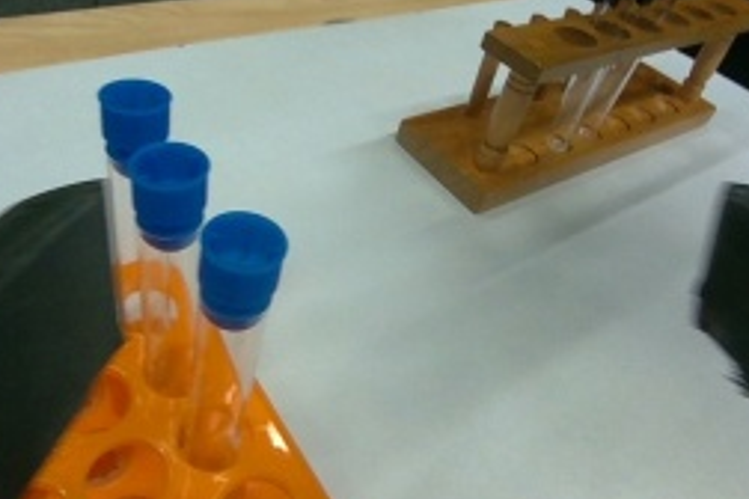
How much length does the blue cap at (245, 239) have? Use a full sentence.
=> Along its longest axis, the blue cap at (245, 239) measures 0.9 in.
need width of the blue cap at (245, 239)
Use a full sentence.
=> The real width of the blue cap at (245, 239) is roughly 0.6 in.
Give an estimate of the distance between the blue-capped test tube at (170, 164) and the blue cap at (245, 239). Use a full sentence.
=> The Euclidean distance from the blue-capped test tube at (170, 164) to the blue cap at (245, 239) measures 1.1 in.
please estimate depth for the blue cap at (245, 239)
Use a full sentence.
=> The distance between the camera and the blue cap at (245, 239) comes out to 4.8 in.
